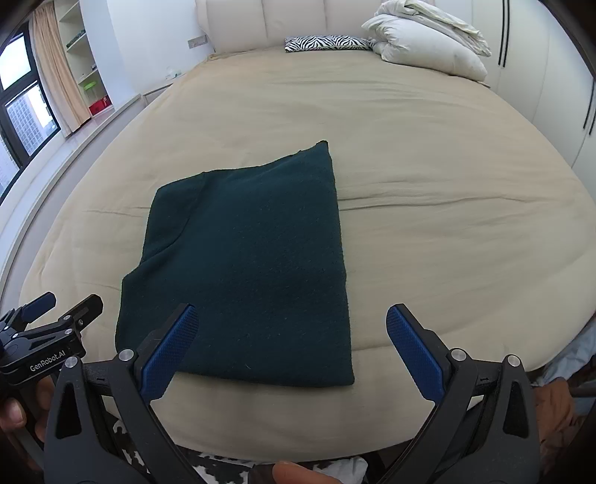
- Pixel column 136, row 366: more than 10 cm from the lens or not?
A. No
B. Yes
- A. No
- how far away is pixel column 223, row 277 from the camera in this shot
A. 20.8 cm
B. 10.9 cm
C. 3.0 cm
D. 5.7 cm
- A. 20.8 cm
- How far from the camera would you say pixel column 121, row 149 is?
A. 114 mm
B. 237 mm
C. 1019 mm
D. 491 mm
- D. 491 mm
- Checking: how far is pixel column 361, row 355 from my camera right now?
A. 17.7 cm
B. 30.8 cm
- A. 17.7 cm
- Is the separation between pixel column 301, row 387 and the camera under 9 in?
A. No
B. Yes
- B. Yes
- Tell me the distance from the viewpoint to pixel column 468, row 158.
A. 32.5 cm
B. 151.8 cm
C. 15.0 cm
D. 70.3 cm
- A. 32.5 cm
